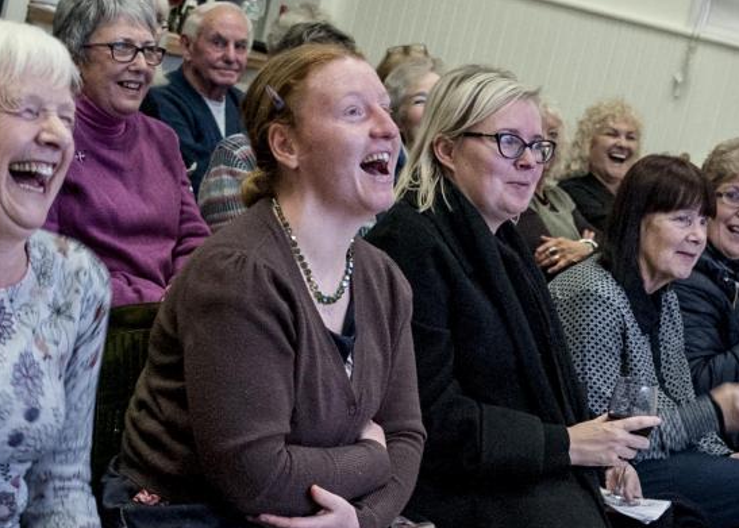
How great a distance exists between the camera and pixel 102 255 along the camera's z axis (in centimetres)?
290

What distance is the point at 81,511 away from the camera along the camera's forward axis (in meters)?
1.76

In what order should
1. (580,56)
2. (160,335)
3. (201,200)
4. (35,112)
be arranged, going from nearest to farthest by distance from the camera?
(35,112) → (160,335) → (201,200) → (580,56)

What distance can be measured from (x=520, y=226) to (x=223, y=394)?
6.42ft

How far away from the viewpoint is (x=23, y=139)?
5.40ft

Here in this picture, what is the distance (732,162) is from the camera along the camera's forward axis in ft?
12.2

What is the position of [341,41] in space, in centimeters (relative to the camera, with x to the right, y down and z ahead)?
(-8, -59, 388)

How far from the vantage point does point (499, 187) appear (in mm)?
2624

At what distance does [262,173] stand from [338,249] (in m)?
0.18

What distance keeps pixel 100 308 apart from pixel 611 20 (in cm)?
516

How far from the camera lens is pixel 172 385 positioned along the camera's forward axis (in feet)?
6.59

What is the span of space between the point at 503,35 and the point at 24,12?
250 centimetres

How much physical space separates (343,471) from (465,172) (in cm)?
79

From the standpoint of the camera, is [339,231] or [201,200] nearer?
[339,231]

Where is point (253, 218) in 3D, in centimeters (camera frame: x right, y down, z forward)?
(-17, -7, 212)

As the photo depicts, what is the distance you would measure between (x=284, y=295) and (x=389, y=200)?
27cm

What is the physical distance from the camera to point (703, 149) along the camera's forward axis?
6.39 meters

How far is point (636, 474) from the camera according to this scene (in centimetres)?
281

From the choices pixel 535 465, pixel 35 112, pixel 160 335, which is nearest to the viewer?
pixel 35 112

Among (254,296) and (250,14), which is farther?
(250,14)

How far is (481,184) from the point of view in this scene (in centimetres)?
263

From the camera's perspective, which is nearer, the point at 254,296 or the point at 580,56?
the point at 254,296

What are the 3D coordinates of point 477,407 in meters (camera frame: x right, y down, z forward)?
(0.18, 0.24, 2.45)
